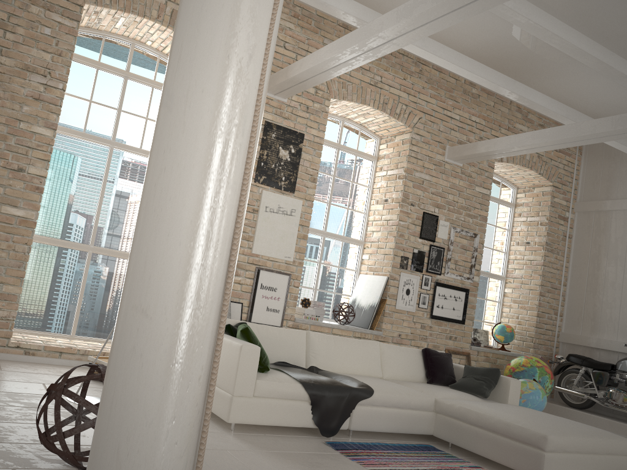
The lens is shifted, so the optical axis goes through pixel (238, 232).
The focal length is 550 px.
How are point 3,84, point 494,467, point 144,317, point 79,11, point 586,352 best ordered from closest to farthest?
point 144,317 → point 494,467 → point 3,84 → point 79,11 → point 586,352

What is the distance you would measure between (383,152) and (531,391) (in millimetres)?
3774

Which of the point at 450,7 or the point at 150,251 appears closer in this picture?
the point at 150,251

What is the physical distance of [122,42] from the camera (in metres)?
6.61

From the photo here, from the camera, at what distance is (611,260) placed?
345 inches

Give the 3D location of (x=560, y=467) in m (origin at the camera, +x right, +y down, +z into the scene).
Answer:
(2.44, 1.78, 4.14)

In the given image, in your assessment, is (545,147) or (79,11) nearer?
(79,11)

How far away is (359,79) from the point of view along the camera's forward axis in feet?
24.1

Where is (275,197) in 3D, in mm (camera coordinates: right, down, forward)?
(461, -428, 6701)

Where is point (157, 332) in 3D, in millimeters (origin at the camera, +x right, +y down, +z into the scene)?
(-163, 202, 1098)

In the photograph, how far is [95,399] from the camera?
14.4ft

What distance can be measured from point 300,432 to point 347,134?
4864 millimetres

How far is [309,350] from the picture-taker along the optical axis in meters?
5.35

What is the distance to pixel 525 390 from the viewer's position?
6.73 metres

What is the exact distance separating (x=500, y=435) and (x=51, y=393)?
11.6 feet

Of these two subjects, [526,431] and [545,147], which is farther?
[545,147]

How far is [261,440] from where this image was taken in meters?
4.05

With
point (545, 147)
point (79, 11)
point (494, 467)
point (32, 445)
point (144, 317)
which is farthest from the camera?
point (545, 147)

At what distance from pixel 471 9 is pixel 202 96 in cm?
384

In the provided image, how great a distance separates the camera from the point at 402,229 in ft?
25.1

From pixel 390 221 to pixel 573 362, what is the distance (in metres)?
3.79

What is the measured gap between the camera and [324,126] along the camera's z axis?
7076 millimetres

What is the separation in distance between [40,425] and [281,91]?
464cm
